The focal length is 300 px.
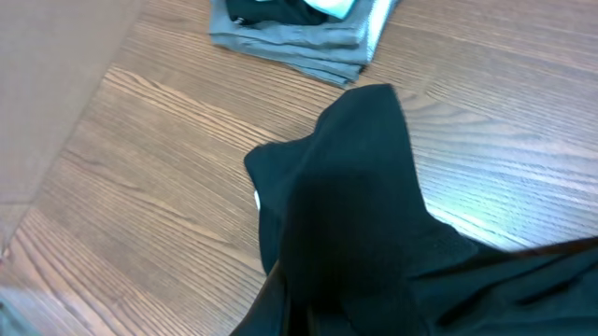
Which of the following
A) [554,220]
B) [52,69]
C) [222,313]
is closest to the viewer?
[554,220]

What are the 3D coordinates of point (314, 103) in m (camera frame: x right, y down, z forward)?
(0.020, -0.092, 0.425)

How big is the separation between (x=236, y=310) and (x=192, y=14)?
0.477 meters

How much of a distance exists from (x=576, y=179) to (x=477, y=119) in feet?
0.389

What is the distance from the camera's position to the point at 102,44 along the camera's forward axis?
1.697 ft

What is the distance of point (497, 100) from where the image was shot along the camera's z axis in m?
0.366

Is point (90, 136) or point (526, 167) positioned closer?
point (526, 167)

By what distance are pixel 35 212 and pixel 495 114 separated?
71.7 cm

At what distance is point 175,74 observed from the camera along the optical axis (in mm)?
500

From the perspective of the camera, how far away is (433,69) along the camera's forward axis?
393mm

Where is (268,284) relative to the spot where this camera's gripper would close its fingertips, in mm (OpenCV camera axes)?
(-7, -5, -20)

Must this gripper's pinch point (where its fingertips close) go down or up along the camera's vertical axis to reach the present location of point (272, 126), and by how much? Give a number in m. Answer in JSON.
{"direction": "up", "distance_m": 0.094}

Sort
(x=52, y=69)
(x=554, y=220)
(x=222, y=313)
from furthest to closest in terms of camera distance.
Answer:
(x=52, y=69) > (x=222, y=313) > (x=554, y=220)

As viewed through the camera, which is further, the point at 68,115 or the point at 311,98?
the point at 68,115

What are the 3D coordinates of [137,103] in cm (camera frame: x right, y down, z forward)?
(-27.3, -11.1, 50.7)

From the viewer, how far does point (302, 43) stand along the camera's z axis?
15.46 inches

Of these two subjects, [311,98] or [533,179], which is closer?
[533,179]

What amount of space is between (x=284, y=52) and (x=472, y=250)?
0.335m

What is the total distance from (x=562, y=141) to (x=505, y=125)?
6.0cm

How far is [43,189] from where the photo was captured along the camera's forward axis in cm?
52.0

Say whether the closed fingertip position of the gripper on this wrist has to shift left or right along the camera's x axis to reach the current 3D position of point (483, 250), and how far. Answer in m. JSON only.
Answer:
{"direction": "right", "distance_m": 0.205}

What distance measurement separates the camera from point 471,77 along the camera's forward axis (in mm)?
379

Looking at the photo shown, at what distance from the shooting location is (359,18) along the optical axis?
0.362 meters

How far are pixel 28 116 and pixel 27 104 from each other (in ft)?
0.064

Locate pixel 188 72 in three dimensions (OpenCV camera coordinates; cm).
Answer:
(-18.3, -15.8, 49.4)

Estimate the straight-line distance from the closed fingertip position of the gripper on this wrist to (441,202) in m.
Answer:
0.312

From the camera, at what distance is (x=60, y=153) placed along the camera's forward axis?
527 mm
